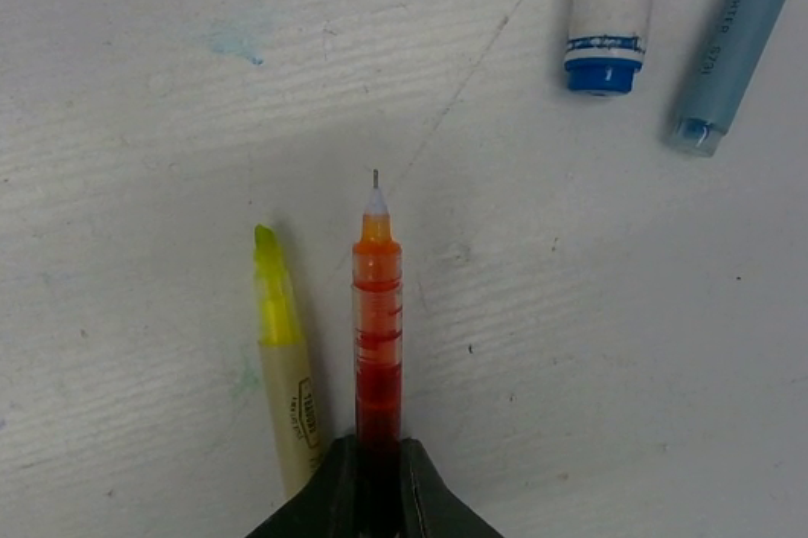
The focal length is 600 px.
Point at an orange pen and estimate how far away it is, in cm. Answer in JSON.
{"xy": [377, 255], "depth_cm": 12.9}
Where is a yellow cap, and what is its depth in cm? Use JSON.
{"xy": [275, 294], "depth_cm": 13.3}
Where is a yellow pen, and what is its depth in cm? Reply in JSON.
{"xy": [285, 363], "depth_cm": 13.7}
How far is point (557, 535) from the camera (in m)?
0.163
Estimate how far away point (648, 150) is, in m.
0.135
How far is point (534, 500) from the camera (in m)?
0.160
